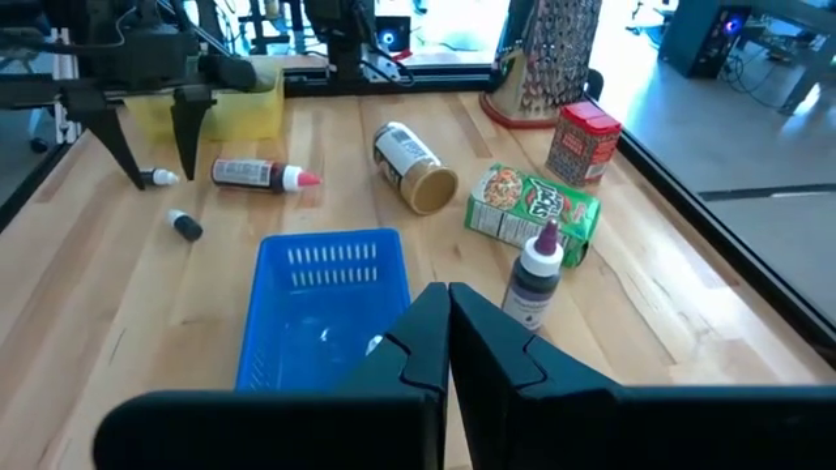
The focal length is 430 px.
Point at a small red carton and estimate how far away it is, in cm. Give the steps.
Position in the image: (583, 144)
Opposite edges: (553, 134), (613, 154)
Size in pixels = sqrt((613 - 553)^2 + (154 - 134)^2) = 63 px
Physical size ≈ 7.3 cm
Distance from the camera = focal length * physical size / size in pixels = 430 * 7.3 / 63 = 49.8 cm
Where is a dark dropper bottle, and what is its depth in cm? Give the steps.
Position in the image: (534, 282)
Opposite edges: (514, 262), (558, 282)
Size in pixels = sqrt((558 - 514)^2 + (282 - 262)^2) = 48 px
Physical size ≈ 3.4 cm
Distance from the camera = focal length * physical size / size in pixels = 430 * 3.4 / 48 = 30.5 cm
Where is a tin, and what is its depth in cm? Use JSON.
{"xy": [408, 165], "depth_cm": 44.6}
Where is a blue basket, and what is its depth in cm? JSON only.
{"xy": [327, 307], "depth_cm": 36.9}
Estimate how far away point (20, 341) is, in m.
0.33
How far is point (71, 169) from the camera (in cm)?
50.3
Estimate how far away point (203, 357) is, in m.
0.33
